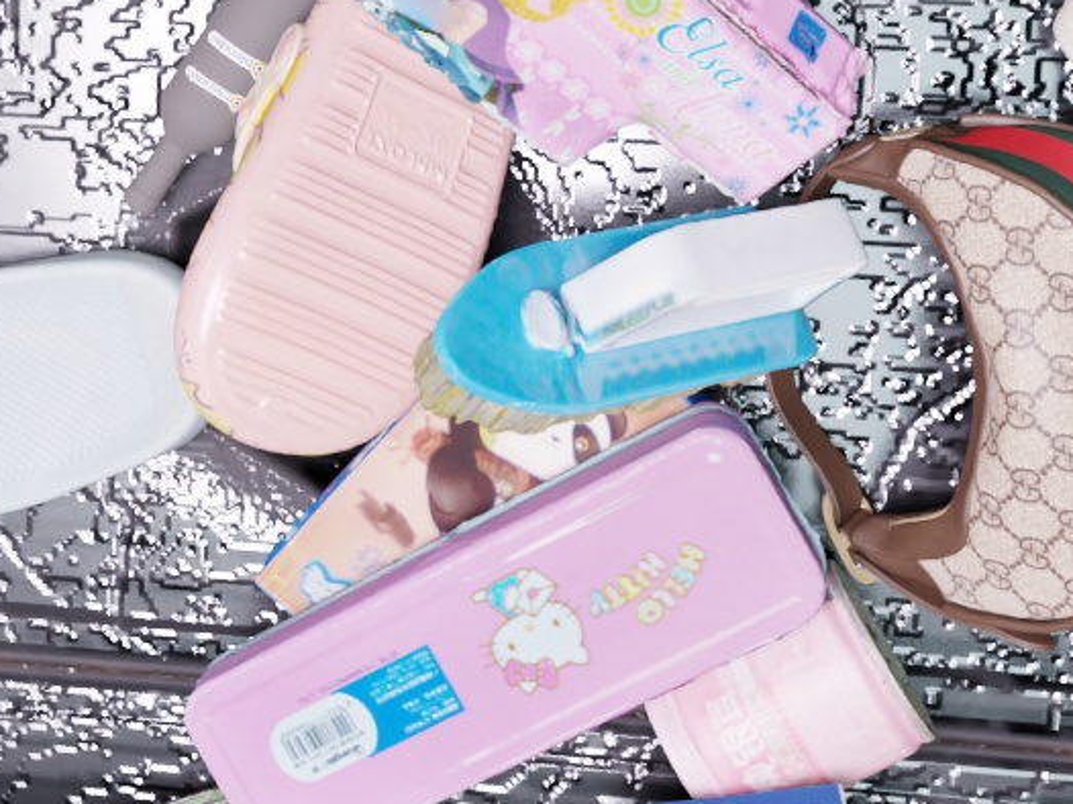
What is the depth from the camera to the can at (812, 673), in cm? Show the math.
Opposite edges: (673, 771), (884, 645)
True size parallel to the image plane: about 8.2 cm
Apparent size = sqrt((884 - 673)^2 + (771 - 645)^2) = 246 px
Focal length: about 1870 px
Distance from the camera = focal length * true size / apparent size = 1870 * 8.2 / 246 = 62.3 cm
